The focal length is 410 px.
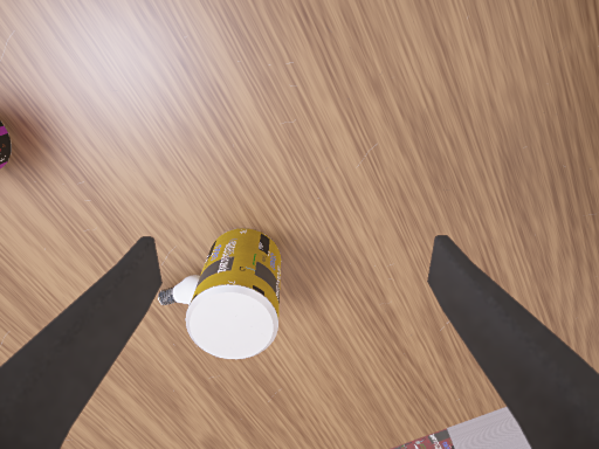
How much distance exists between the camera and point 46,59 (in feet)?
1.109

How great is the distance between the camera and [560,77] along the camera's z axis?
13.87 inches

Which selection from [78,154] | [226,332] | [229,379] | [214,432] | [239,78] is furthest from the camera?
[214,432]

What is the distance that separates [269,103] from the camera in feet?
1.170

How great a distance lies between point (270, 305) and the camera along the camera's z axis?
317 mm

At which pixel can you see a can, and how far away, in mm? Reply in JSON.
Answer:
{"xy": [236, 296], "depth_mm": 309}

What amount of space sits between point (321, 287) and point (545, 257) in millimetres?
239

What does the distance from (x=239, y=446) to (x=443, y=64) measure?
516 millimetres

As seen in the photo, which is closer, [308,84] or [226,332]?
[226,332]

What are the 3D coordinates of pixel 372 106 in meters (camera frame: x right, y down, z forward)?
(0.065, -0.104, 0.360)

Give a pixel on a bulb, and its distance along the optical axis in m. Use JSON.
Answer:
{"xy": [179, 291], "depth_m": 0.408}

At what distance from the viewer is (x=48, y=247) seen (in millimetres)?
411

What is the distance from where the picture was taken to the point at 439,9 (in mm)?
328

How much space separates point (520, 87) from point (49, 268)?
48.7 cm

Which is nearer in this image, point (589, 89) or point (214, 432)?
point (589, 89)

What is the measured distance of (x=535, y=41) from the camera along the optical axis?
1.115ft

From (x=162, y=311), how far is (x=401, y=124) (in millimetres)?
318

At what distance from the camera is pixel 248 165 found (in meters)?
0.380

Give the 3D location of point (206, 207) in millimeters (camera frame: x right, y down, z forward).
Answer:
(-91, -17, 397)
